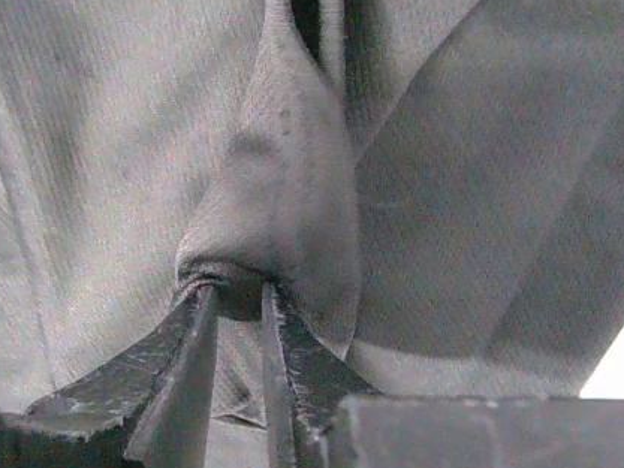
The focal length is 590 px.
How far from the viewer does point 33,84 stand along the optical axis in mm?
129

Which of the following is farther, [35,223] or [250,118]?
[35,223]

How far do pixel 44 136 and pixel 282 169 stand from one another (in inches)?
2.30

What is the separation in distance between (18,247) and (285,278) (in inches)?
2.85

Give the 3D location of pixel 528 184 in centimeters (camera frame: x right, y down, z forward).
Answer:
(4.6, -1.1, 13.0)

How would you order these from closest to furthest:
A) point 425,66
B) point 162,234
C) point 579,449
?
point 579,449, point 425,66, point 162,234

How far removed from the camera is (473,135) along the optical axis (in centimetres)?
12.6

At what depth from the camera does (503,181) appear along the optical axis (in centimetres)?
13.0

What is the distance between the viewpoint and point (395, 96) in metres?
0.121

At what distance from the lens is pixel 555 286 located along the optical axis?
0.141m

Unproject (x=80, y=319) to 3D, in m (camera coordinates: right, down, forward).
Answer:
(-0.063, 0.023, 0.154)

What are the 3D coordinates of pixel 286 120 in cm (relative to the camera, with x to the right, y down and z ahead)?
(-0.5, -2.3, 12.1)

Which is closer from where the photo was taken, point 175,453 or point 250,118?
point 175,453

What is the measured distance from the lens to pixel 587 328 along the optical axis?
145 millimetres

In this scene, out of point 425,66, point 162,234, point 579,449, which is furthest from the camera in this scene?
point 162,234

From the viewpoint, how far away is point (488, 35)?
0.381 ft

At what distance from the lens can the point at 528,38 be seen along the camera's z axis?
0.381 feet

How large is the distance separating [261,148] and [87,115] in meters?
0.043

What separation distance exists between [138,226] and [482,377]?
0.310 ft

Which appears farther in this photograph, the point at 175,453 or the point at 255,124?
the point at 255,124

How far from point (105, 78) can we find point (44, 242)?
4.8cm

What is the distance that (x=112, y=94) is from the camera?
0.129 metres
